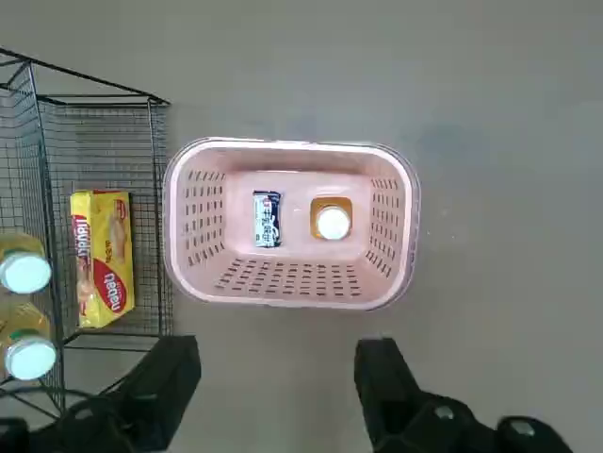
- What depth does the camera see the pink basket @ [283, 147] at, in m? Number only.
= 0.420
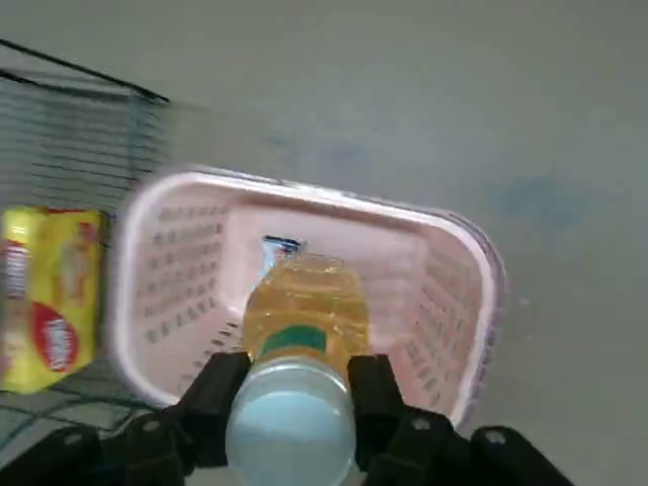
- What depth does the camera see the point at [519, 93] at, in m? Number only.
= 0.419
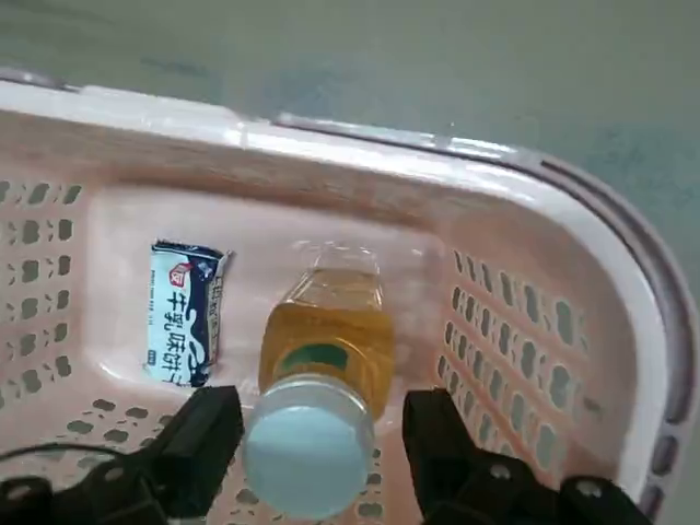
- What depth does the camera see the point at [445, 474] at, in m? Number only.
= 0.097
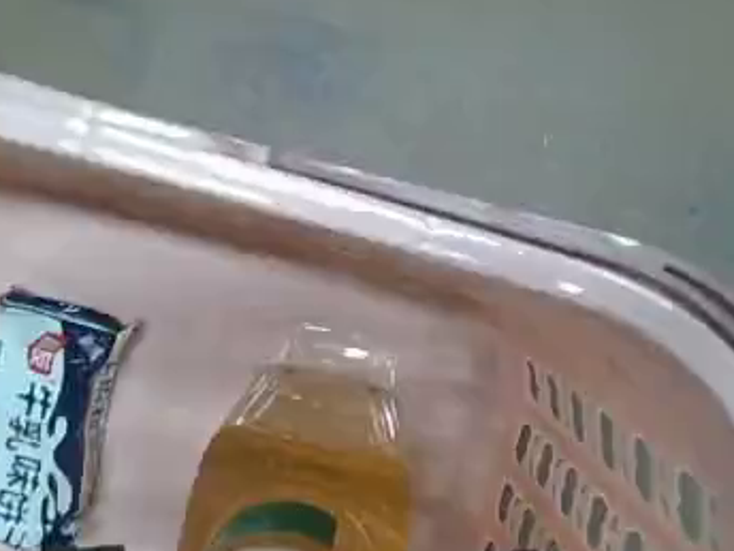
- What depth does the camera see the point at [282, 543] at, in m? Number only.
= 0.165
